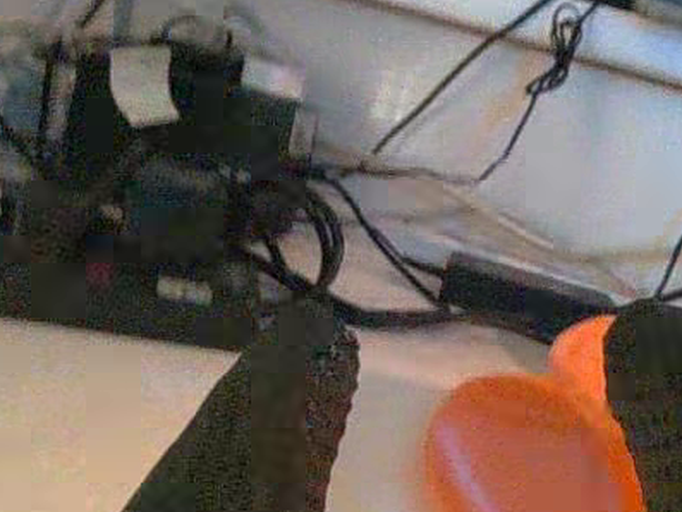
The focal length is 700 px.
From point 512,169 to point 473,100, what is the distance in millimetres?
63

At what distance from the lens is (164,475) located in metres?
0.070

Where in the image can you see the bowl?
(554, 499)

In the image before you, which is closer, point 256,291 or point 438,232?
point 256,291

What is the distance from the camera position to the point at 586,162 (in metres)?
0.524

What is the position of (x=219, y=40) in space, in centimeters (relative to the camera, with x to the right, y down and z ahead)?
(-9.9, -17.8, 59.9)

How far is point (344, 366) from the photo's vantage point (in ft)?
0.318

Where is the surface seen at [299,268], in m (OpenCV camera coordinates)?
(-0.028, 0.010, 0.495)

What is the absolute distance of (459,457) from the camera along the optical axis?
26.3cm

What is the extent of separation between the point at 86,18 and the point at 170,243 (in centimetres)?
33.1

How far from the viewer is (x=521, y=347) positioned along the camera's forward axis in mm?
440

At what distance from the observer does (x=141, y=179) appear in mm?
315

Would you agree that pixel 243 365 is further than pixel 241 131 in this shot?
No

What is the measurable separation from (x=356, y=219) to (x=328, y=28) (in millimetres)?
163

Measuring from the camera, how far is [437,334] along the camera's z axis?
0.430m

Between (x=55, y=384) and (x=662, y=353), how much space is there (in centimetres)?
23.9

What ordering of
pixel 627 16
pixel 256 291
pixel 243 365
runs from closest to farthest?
1. pixel 243 365
2. pixel 256 291
3. pixel 627 16

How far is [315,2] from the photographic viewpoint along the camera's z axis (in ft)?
1.948
